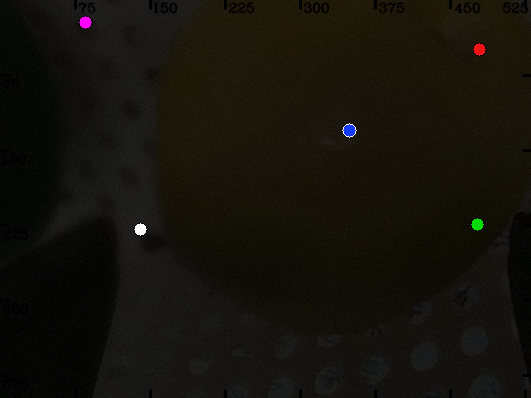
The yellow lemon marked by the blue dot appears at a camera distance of twelve centimetres.
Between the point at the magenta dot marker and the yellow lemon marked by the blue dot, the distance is ten centimetres.
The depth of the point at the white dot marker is twenty-two centimetres.
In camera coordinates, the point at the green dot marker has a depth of fourteen centimetres.
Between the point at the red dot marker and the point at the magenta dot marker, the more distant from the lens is the point at the magenta dot marker.
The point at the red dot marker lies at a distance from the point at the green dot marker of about three centimetres.
